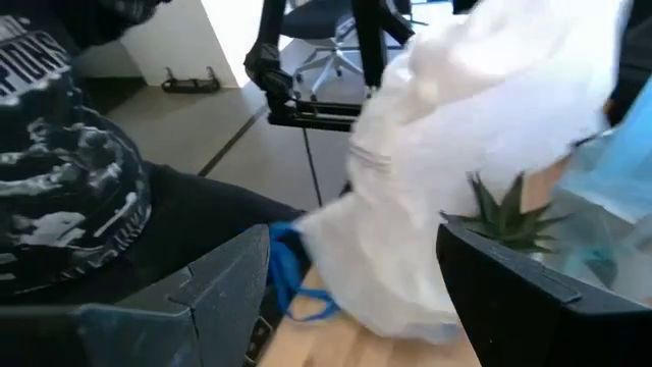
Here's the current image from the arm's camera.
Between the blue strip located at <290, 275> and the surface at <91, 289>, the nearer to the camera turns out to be the blue strip located at <290, 275>.
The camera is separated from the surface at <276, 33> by 62.4 centimeters.
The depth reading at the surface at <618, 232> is 29.4 centimeters.
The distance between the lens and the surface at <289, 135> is 212.3 centimeters.
